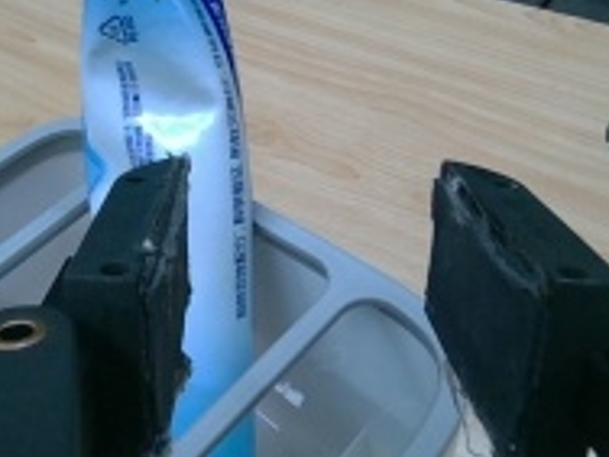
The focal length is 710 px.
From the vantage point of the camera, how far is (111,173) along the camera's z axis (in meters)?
0.166

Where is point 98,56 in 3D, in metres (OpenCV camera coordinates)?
(-0.046, -0.038, 0.153)

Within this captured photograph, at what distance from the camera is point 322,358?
175 millimetres

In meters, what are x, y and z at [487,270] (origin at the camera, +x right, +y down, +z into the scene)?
(0.022, 0.005, 0.087)

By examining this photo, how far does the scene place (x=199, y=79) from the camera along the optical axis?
0.153 m

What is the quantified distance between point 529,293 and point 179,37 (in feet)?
0.327

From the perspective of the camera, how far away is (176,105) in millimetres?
156

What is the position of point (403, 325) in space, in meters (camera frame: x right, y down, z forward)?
(0.021, 0.021, 0.158)

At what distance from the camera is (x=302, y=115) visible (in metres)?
0.380

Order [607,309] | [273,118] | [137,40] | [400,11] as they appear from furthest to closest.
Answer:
[400,11] > [273,118] > [137,40] > [607,309]

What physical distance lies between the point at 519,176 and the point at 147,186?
269 millimetres

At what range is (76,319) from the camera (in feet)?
0.243

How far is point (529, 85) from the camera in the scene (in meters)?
0.380

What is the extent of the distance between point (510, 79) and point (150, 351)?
0.347m

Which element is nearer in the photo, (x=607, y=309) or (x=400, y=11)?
(x=607, y=309)

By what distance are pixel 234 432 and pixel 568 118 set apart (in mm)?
275

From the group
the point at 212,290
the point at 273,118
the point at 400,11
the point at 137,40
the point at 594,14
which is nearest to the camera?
the point at 137,40

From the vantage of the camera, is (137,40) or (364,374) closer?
(137,40)

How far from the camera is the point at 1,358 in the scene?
6.6 cm

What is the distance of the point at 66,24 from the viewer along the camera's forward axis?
18.27 inches

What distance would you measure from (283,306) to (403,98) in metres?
0.227

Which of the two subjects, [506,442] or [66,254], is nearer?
[506,442]
